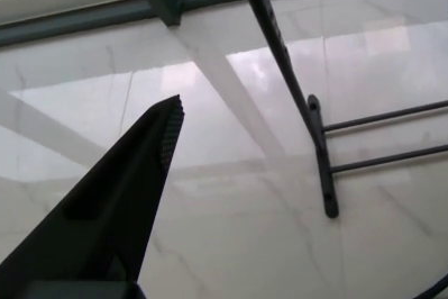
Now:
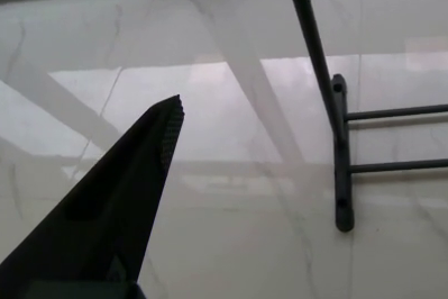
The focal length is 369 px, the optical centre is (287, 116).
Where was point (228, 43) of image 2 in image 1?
[216, 74]
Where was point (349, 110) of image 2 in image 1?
[324, 123]
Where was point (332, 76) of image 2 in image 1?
[307, 96]
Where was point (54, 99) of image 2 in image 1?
[70, 140]
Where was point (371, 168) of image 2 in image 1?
[347, 167]
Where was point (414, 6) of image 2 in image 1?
[365, 28]
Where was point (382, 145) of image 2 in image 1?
[353, 148]
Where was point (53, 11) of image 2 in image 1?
[46, 57]
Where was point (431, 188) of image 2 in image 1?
[392, 177]
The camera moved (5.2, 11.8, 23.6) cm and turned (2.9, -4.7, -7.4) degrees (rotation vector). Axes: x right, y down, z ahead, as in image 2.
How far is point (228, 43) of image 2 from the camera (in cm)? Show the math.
Match in image 1: (216, 74)
Lens distortion: small
With the camera's turn undone = (216, 74) rotated by (-2.9, 4.7, 7.4) degrees = (252, 86)
Parallax in y = 86 - 43 = 43 px
Pixels from centre = 86 - 116 = -30 px
Depth = (focal length * move down - pixels from centre * move ahead) / parallax = (369 * 11.8 - (-30) * 23.6) / 43 = (4354.2 - (-708)) / 43 = 5062.2 / 43 = 117.7 cm
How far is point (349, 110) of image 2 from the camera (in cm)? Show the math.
Match in image 1: (324, 123)
Lens distortion: small
With the camera's turn undone = (324, 123) rotated by (-2.9, 4.7, 7.4) degrees = (353, 149)
Parallax in y = 149 - 110 = 39 px
Pixels from centre = 149 - 116 = 33 px
Depth = (focal length * move down - pixels from centre * move ahead) / parallax = (369 * 11.8 - 33 * 23.6) / 39 = (4354.2 - 778.8) / 39 = 3575.4 / 39 = 91.7 cm
